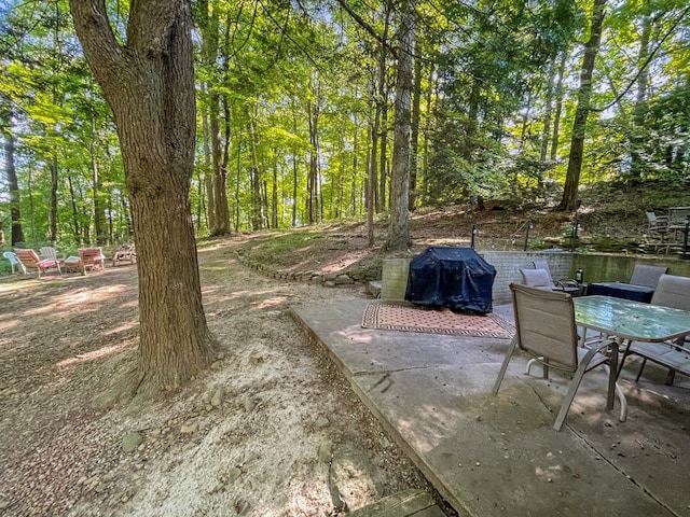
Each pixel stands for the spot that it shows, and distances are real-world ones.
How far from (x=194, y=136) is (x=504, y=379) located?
129 inches

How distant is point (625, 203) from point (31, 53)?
44.0 feet

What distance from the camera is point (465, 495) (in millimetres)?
1336

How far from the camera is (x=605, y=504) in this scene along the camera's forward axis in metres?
1.32

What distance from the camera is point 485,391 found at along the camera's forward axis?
85.8 inches

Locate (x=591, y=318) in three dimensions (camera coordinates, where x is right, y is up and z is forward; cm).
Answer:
(187, -45, 225)

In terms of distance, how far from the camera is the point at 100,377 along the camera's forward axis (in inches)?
117

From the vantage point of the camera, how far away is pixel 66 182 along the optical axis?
16281mm

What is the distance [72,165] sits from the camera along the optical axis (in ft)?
36.8

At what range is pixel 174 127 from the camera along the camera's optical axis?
2.41m

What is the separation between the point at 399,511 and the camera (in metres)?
1.40

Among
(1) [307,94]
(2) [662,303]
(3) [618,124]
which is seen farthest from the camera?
(1) [307,94]

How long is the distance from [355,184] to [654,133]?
13.5 meters

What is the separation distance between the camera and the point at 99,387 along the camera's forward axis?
2.83 m

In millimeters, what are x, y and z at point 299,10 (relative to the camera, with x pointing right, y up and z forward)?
(-640, 3473, 4156)

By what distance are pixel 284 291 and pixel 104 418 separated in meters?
3.27

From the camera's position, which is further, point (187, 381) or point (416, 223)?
point (416, 223)

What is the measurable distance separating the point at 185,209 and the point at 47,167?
15.9 m

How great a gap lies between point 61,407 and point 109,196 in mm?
13270

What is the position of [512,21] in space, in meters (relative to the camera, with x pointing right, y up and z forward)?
(1.89, 2.67, 3.34)

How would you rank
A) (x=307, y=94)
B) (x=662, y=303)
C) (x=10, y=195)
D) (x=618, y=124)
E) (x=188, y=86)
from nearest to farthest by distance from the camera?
(x=188, y=86) < (x=662, y=303) < (x=618, y=124) < (x=307, y=94) < (x=10, y=195)

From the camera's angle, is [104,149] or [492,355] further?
[104,149]
